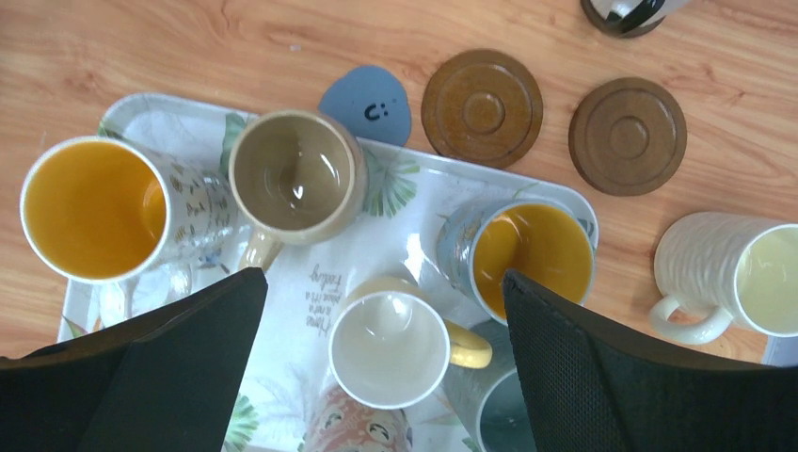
Q: To slide the smooth dark brown coaster seen at <594, 19> toward the centre of the photo, which side of it should I push, left or right?
a: left
b: right
A: b
Q: Is the smooth dark brown coaster seen at <594, 19> most distant from the right or left edge of the photo?
a: left
b: right
A: a
